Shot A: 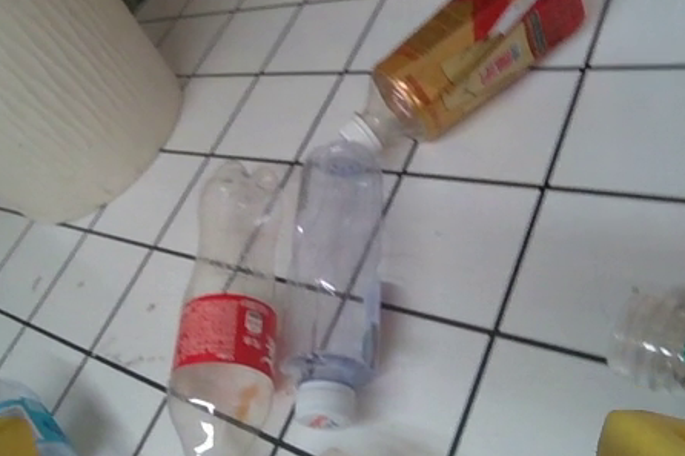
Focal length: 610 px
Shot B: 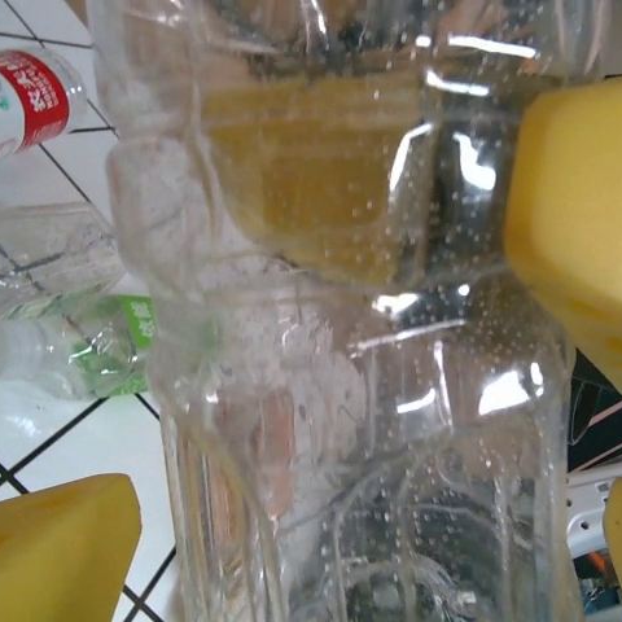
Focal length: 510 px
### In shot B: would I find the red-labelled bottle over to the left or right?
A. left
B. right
A

